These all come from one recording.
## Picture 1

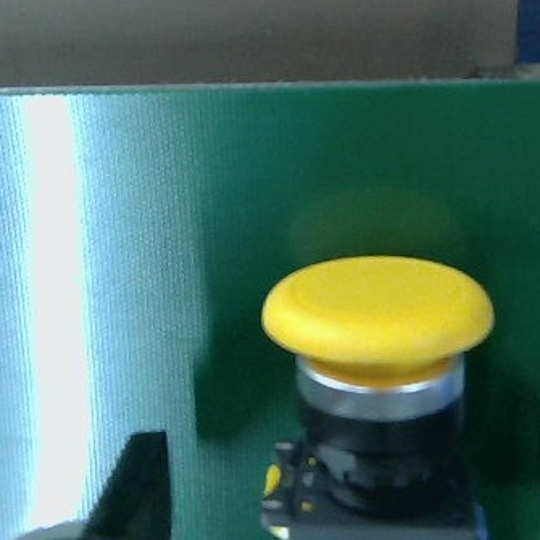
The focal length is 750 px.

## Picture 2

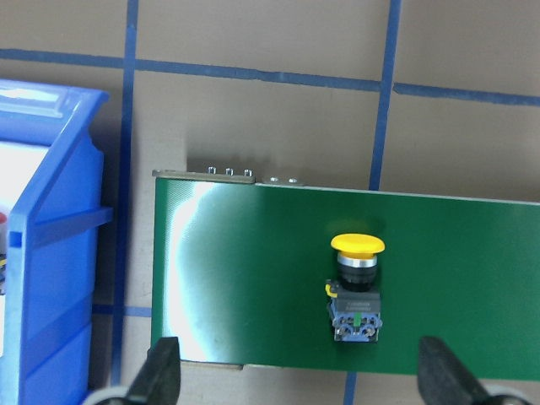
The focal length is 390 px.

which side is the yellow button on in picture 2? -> right
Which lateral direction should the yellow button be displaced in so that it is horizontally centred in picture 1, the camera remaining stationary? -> left
